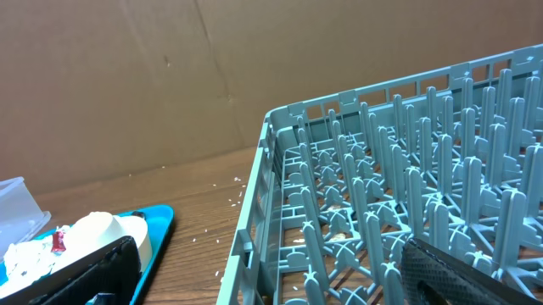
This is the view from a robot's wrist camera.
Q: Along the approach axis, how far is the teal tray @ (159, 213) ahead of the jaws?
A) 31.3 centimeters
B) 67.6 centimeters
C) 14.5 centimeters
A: A) 31.3 centimeters
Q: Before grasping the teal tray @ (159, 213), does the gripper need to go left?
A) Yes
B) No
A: A) Yes
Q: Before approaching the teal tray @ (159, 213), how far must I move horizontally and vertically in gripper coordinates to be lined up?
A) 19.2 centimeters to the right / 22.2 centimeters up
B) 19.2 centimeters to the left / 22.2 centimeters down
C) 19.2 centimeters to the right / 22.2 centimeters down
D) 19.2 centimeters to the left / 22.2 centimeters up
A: B) 19.2 centimeters to the left / 22.2 centimeters down
